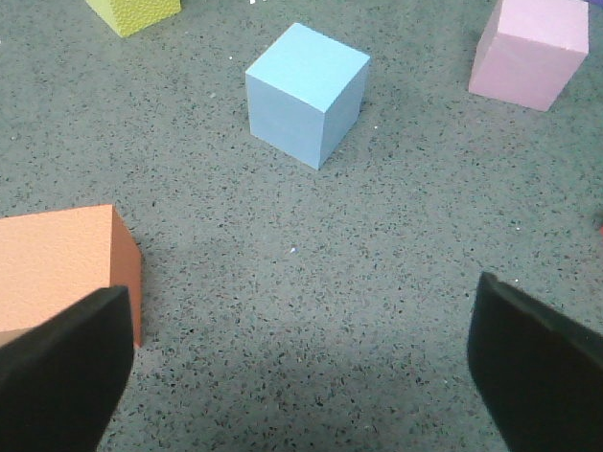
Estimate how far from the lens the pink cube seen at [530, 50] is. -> 327 mm
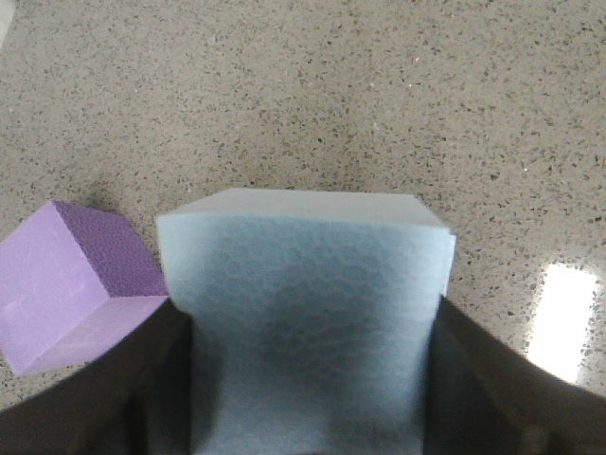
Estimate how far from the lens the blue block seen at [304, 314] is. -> 95 mm
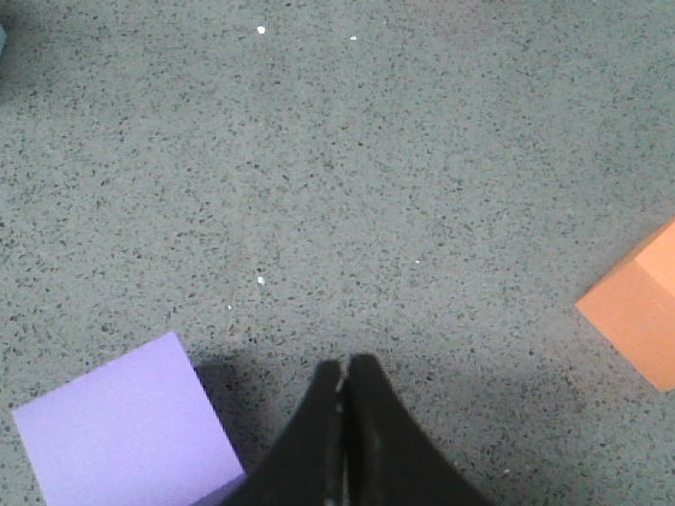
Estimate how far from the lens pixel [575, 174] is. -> 351 mm
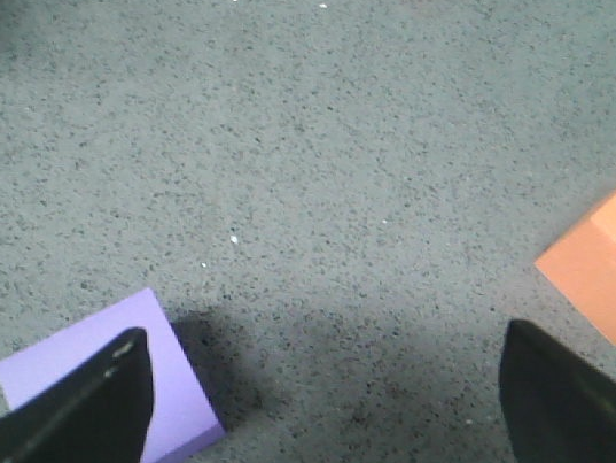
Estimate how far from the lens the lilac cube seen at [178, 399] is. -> 214 mm
